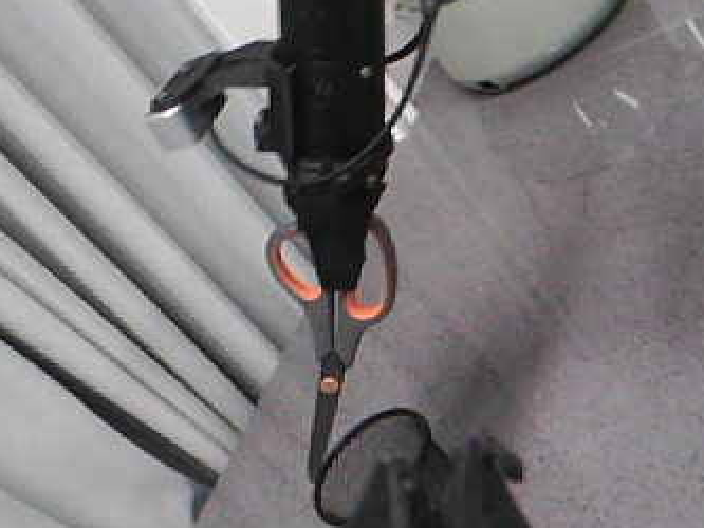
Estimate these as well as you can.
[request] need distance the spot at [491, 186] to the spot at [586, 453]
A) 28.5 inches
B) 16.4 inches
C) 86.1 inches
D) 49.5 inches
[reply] B)
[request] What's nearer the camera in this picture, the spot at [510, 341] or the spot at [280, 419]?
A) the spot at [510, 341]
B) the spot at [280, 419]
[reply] A)
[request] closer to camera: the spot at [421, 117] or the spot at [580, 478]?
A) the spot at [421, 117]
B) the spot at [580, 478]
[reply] B)
